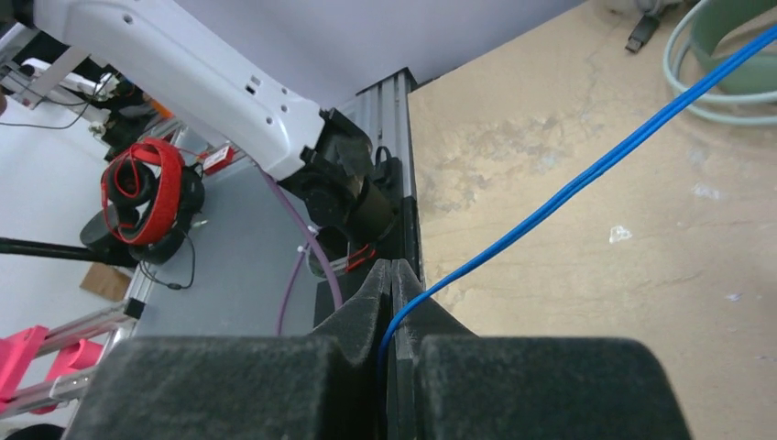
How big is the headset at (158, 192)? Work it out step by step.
Real size ~ 19.3 cm
Opposite edges: (113, 234), (188, 166)
Size in pixels = sqrt((188 - 113)**2 + (234 - 166)**2) = 101 px
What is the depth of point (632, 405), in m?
0.031
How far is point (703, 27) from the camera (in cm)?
34.5
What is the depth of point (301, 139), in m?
0.339
